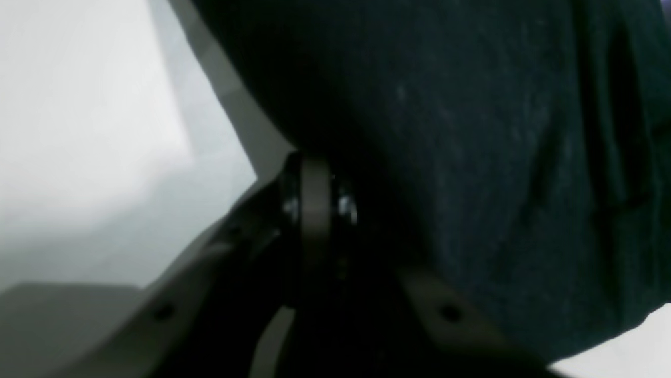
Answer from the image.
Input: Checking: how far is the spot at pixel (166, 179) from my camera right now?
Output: Depth: 10.5 cm.
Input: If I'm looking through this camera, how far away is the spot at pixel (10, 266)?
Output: The spot at pixel (10, 266) sits about 9.2 cm away.
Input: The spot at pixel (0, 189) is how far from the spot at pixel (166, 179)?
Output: approx 4.3 cm
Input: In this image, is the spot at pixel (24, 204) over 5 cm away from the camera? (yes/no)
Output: Yes.
